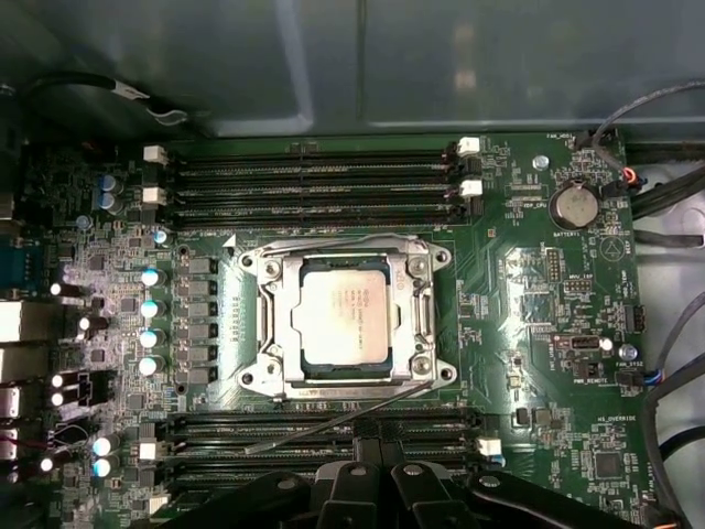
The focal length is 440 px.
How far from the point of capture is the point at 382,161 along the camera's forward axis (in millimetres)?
213

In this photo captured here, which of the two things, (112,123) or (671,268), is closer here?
(112,123)

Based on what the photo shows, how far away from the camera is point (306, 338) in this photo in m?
0.201

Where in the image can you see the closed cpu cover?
(410, 320)

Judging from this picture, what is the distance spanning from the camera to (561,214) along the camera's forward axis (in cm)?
20.8

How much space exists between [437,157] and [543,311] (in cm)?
9.1

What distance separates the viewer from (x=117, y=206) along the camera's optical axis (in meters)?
0.211

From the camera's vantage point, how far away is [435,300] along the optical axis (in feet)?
0.689

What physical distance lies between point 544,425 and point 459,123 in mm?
150

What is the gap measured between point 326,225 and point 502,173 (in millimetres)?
92

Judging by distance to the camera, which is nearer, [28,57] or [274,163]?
[28,57]

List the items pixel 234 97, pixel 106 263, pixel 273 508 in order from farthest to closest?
pixel 106 263, pixel 234 97, pixel 273 508

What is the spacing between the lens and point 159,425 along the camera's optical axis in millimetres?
189

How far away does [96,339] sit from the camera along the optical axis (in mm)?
209

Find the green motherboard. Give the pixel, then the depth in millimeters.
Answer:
(529, 332), 208 millimeters

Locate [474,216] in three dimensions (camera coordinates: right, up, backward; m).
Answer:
(0.060, 0.026, -0.215)

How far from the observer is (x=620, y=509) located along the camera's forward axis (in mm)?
199

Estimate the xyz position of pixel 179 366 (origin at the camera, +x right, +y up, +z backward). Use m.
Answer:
(-0.083, -0.046, -0.207)

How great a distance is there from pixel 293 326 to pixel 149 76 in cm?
12.1
